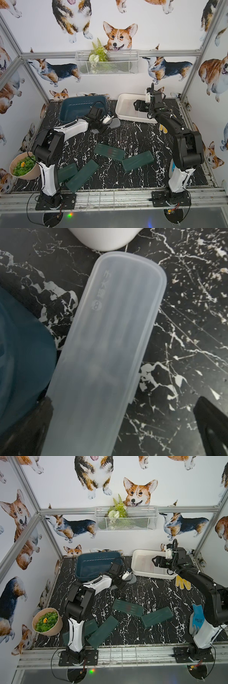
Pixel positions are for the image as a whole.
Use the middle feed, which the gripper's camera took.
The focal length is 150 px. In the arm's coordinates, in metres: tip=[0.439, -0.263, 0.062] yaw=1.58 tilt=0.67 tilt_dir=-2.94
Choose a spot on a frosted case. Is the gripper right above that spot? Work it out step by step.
Frosted case: pixel (119, 321)
Going straight down, the gripper lands at: (133, 387)
Gap right in the image ≈ -0.012 m
Gap up in the image ≈ 0.060 m
Image right, in the arm's axes = (cos(yaw), sin(yaw)) = (cos(1.58), sin(1.58)) = (-0.009, 1.000)
Image up, in the arm's axes = (-sin(yaw), cos(yaw)) = (-1.000, -0.009)
Move = gap right * image right + gap up * image up = -0.012 * (-0.009, 1.000) + 0.060 * (-1.000, -0.009) = (-0.060, -0.013) m
New position = tip + move = (0.439, -0.263) + (-0.060, -0.013) = (0.379, -0.276) m
Length of the move = sqrt((-0.060)^2 + (-0.013)^2) = 0.061 m
Lined up (within 0.02 m)? 0.061 >= 0.02, so no
